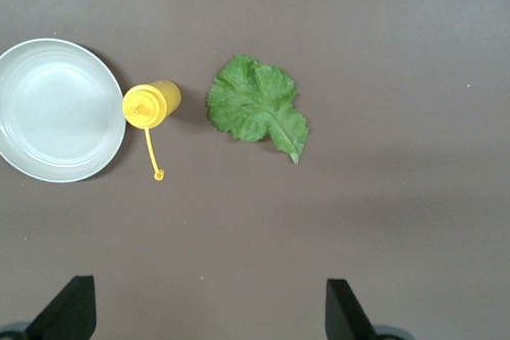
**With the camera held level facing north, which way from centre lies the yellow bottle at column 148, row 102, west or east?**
west

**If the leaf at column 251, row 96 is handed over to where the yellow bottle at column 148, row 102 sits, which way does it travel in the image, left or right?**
left

